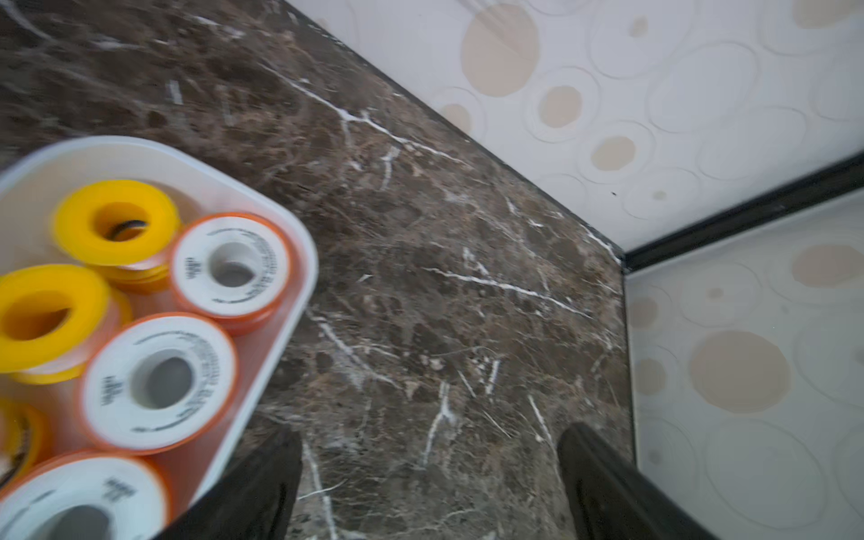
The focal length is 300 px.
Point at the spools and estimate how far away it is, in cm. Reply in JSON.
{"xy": [117, 374], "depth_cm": 16.5}
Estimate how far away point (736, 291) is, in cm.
44.6
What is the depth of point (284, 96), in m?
0.336
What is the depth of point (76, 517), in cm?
14.4
